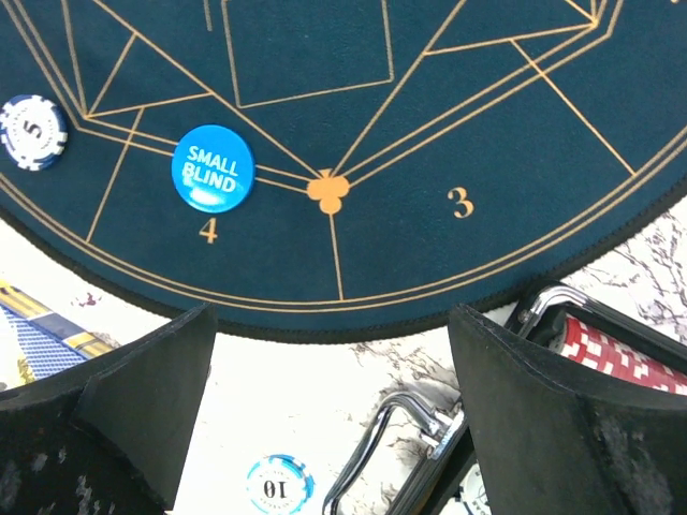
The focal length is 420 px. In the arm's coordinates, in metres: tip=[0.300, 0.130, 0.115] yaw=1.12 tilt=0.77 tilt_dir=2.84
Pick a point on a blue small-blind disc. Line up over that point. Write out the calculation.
Blue small-blind disc: at (213, 165)
Spot straight below the gripper: (361, 276)
Error right in the image ≈ -0.084 m
Error up in the image ≈ 0.065 m
Image right, in the arm's axes = (cos(yaw), sin(yaw)) = (cos(1.12), sin(1.12)) = (0.436, 0.900)
Image up, in the arm's axes = (-sin(yaw), cos(yaw)) = (-0.900, 0.436)
Move = error right × image right + error up × image up = -0.084 × (0.436, 0.900) + 0.065 × (-0.900, 0.436) = (-0.095, -0.047) m
Target = tip + move = (0.300, 0.130) + (-0.095, -0.047) = (0.205, 0.083) m
Distance to move = √((-0.095)² + (-0.047)²) = 0.106 m
Lined up before the move (within 0.02 m)? 0.106 ≥ 0.02, so no
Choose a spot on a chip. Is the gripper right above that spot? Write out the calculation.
Chip: at (32, 122)
Spot straight below the gripper: (361, 276)
Error right in the image ≈ -0.201 m
Error up in the image ≈ 0.096 m
Image right, in the arm's axes = (cos(yaw), sin(yaw)) = (cos(1.12), sin(1.12)) = (0.436, 0.900)
Image up, in the arm's axes = (-sin(yaw), cos(yaw)) = (-0.900, 0.436)
Move = error right × image right + error up × image up = -0.201 × (0.436, 0.900) + 0.096 × (-0.900, 0.436) = (-0.174, -0.139) m
Target = tip + move = (0.300, 0.130) + (-0.174, -0.139) = (0.126, -0.009) m
Distance to move = √((-0.174)² + (-0.139)²) = 0.223 m
Lined up (within 0.02 m)? 0.223 ≥ 0.02, so no
